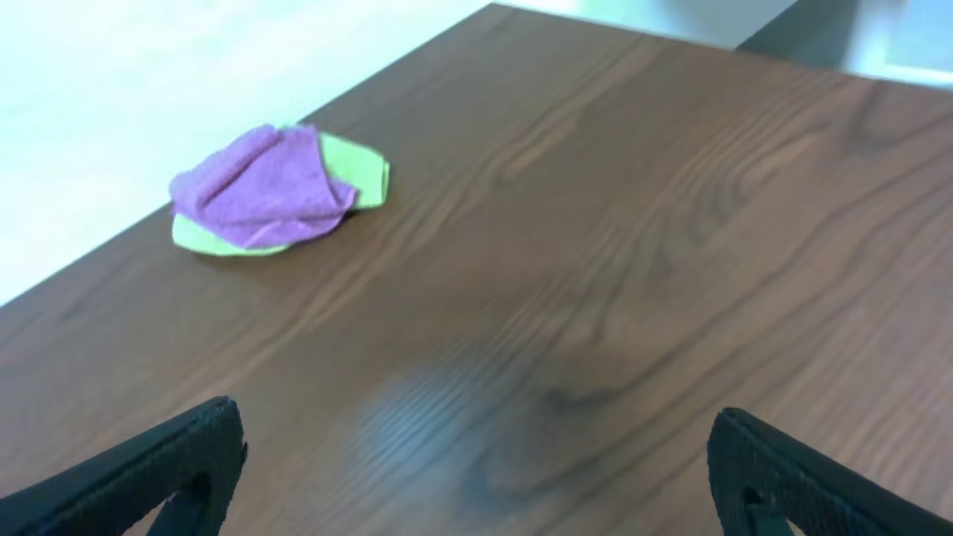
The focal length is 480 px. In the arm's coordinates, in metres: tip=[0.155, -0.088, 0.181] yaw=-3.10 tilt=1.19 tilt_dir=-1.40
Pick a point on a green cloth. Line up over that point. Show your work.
Green cloth: at (355, 164)
Going straight down, the gripper lands: below the image
Gap right in the image ≈ -0.176 m
Gap up in the image ≈ 0.369 m
Image right, in the arm's axes = (cos(yaw), sin(yaw)) = (cos(-3.10), sin(-3.10)) = (-0.999, -0.042)
Image up, in the arm's axes = (-sin(yaw), cos(yaw)) = (0.042, -0.999)
Move = gap right * image right + gap up * image up = -0.176 * (-0.999, -0.042) + 0.369 * (0.042, -0.999) = (0.191, -0.361) m
Target = tip + move = (0.155, -0.088) + (0.191, -0.361) = (0.346, -0.449) m
Distance to move = sqrt(0.191^2 + (-0.361)^2) = 0.408 m
Lined up already (within 0.02 m)? 0.408 >= 0.02, so no
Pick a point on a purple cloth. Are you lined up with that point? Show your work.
Purple cloth: at (259, 194)
Going straight down, the gripper lands: below the image
Gap right in the image ≈ -0.247 m
Gap up in the image ≈ 0.310 m
Image right, in the arm's axes = (cos(yaw), sin(yaw)) = (cos(-3.10), sin(-3.10)) = (-0.999, -0.042)
Image up, in the arm's axes = (-sin(yaw), cos(yaw)) = (0.042, -0.999)
Move = gap right * image right + gap up * image up = -0.247 * (-0.999, -0.042) + 0.310 * (0.042, -0.999) = (0.260, -0.299) m
Target = tip + move = (0.155, -0.088) + (0.260, -0.299) = (0.415, -0.387) m
Distance to move = sqrt(0.260^2 + (-0.299)^2) = 0.396 m
Lined up (within 0.02 m)? 0.396 >= 0.02, so no
